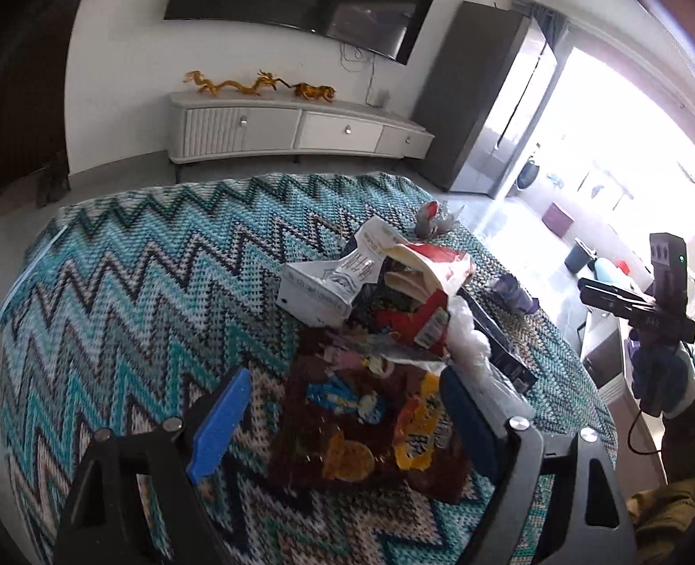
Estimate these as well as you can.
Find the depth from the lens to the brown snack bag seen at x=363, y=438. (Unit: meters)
The brown snack bag seen at x=363, y=438 sits about 0.125 meters away.
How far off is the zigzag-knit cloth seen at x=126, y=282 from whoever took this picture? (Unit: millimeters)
Roughly 163 millimeters from the viewpoint.
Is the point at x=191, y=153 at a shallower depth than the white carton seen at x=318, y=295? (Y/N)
N
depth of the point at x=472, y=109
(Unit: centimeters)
About 159.3 centimeters.
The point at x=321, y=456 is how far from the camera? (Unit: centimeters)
Depth: 12.1 centimeters.
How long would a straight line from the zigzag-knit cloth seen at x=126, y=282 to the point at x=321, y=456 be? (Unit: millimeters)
Around 188 millimeters, point to point.
